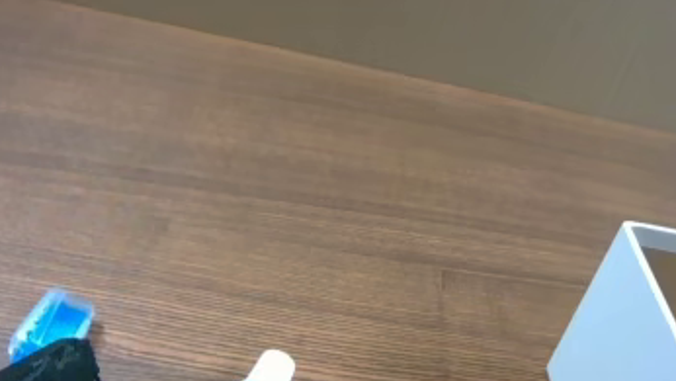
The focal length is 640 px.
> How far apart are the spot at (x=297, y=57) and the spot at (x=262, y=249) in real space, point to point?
27.7 cm
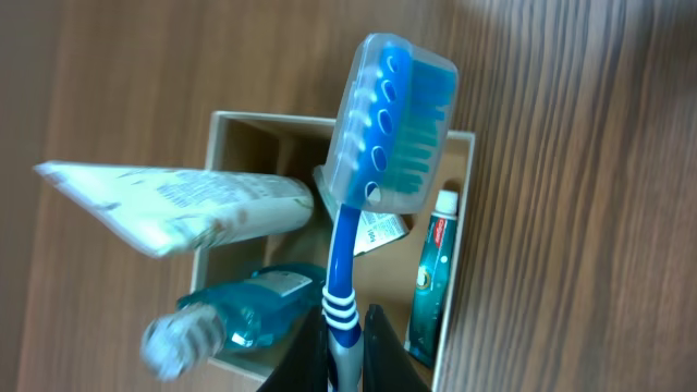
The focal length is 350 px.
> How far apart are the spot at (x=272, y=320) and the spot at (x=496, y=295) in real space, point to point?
18.6 cm
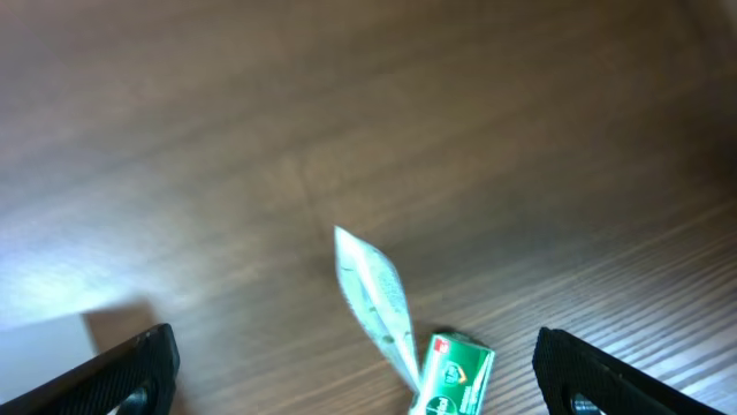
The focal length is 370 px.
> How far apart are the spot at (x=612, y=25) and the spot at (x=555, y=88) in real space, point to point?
9.5 cm
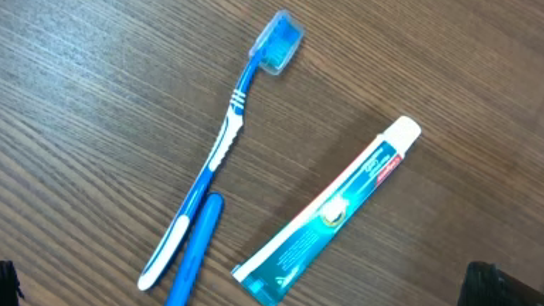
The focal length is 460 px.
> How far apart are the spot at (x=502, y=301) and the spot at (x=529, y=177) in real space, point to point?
27.4 cm
